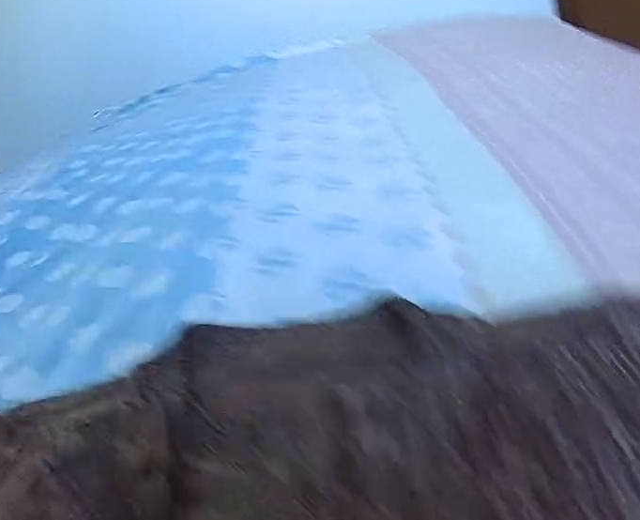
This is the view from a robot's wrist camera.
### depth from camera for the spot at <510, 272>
31.6 centimeters

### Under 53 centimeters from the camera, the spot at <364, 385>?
yes

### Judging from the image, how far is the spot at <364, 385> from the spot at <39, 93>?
225.2 centimeters

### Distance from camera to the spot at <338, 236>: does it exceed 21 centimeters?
yes

